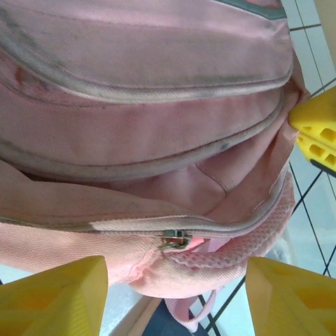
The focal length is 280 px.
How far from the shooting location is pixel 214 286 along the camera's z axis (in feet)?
0.435

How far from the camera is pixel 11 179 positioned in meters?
0.099

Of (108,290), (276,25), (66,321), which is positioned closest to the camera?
(66,321)

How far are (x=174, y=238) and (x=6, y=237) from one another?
62mm

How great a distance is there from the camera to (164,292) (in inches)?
5.21

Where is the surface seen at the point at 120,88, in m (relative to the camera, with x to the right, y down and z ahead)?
(-0.020, -0.033, 0.117)

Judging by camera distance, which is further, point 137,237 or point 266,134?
point 266,134

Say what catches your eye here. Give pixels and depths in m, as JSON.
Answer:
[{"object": "zipper slider", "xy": [174, 241], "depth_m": 0.112}]

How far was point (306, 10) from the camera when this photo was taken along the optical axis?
45.9cm

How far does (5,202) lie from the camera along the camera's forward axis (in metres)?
0.093

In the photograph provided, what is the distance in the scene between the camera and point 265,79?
17.1cm

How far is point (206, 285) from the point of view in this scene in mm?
130

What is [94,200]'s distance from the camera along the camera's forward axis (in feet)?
0.343

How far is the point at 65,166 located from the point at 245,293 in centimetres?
19.8

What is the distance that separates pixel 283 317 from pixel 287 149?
0.449 feet

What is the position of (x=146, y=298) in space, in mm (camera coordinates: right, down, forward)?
(-13, 81, 172)

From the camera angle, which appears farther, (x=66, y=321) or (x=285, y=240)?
(x=285, y=240)
